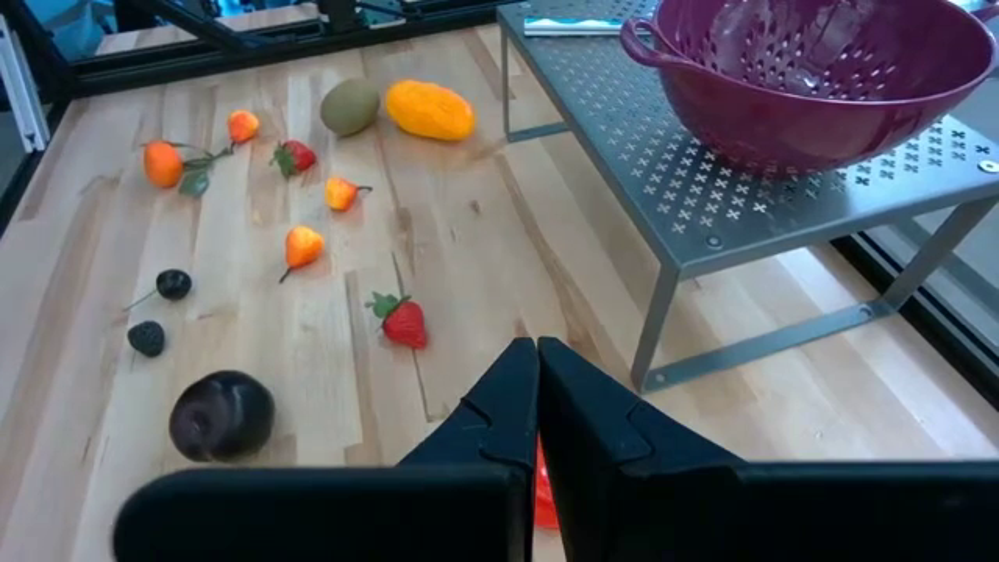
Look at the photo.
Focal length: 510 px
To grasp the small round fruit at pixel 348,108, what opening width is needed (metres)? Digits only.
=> 0.067
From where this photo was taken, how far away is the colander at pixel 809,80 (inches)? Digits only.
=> 11.9
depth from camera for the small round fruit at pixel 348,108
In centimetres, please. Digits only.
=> 54.0
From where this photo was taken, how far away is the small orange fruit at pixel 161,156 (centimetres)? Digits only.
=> 49.8
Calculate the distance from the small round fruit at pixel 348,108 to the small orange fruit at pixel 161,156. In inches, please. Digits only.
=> 7.4
